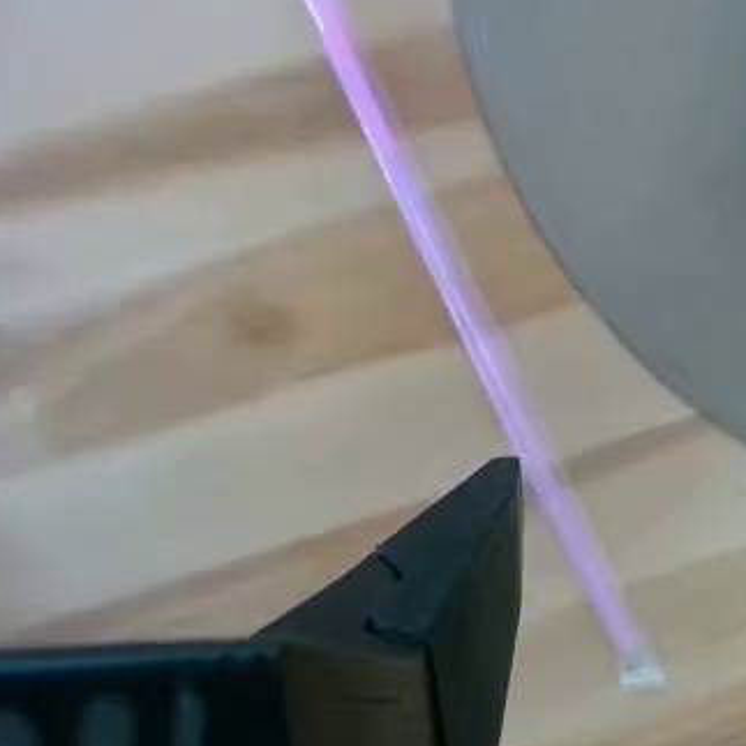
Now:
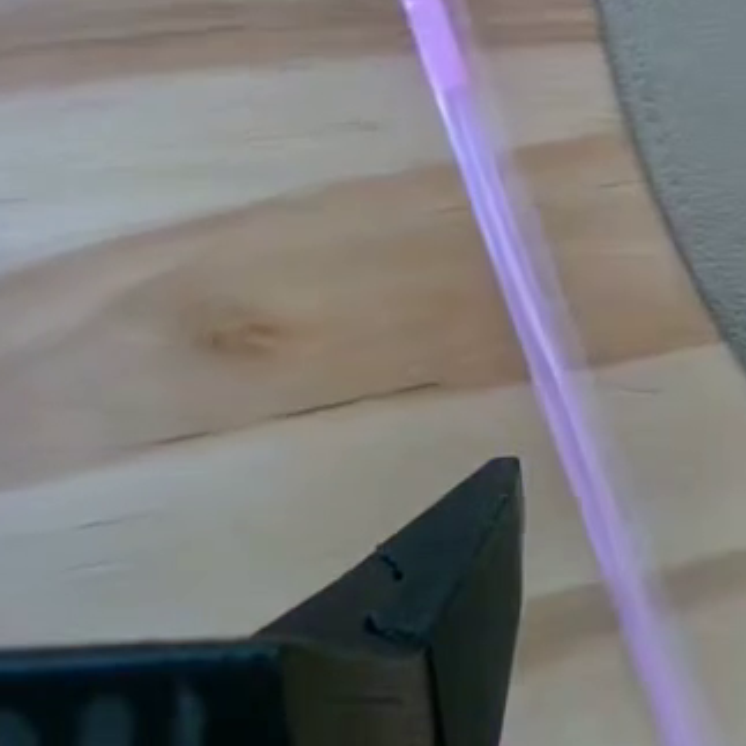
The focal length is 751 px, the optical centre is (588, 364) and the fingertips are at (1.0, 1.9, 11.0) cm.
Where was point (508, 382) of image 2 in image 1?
[445, 344]
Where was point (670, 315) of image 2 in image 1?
[546, 287]
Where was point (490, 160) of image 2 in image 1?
[418, 200]
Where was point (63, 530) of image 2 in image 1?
[164, 467]
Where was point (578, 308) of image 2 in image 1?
[486, 290]
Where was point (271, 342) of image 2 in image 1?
[287, 331]
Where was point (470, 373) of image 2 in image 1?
[419, 339]
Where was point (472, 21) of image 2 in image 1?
[397, 113]
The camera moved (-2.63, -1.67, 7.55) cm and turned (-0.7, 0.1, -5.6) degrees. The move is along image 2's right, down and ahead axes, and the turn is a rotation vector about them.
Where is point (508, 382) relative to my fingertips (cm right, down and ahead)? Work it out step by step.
Match in image 1: (445, 344)
Lens distortion: small
Without the rotation = (445, 344) rotated by (0.7, -0.1, 5.6) degrees = (447, 321)
Shift in x = 447 − 508 = -61 px
Pixels from centre = 447 − 588 = -141 px
Depth = (focal length × move right − pixels from centre × move ahead) ÷ shift = (751 × (-2.63) − (-141) × 7.55) ÷ (-61) = (-1975.13 − (-1064.55)) ÷ (-61) = -910.58 ÷ (-61) = 14.9 cm
Right of the camera = (x − centre x) × depth ÷ focal length = (508 − 588) × 14.9 ÷ 751 = -1.6 cm
Down from the camera = (y − centre y) × depth ÷ focal length = (382 − 364) × 14.9 ÷ 751 = 0.4 cm
From the fingertips = (right, down, depth) − fingertips = (-1.6, 0.4, 14.9) − (1.0, 1.9, 11.0) = (-2.6, -1.5, 3.9) cm
Between the fingers? no
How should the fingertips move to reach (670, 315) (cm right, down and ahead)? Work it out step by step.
Match in image 1: (546, 287)
Lens distortion: small
Without the rotation = (546, 287) rotated by (0.7, -0.1, 5.6) degrees = (553, 274)
Shift in x = 553 − 670 = -117 px
Pixels from centre = 553 − 588 = -35 px
Depth = (focal length × move right − pixels from centre × move ahead) ÷ shift = (751 × (-2.63) − (-35) × 7.55) ÷ (-117) = (-1975.13 − (-264.25)) ÷ (-117) = -1710.88 ÷ (-117) = 14.6 cm
Right of the camera = (x − centre x) × depth ÷ focal length = (670 − 588) × 14.6 ÷ 751 = 1.6 cm
Down from the camera = (y − centre y) × depth ÷ focal length = (315 − 364) × 14.6 ÷ 751 = -1.0 cm
From the fingertips = (right, down, depth) − fingertips = (1.6, -1.0, 14.6) − (1.0, 1.9, 11.0) = (0.6, -2.9, 3.6) cm
Between the fingers? no
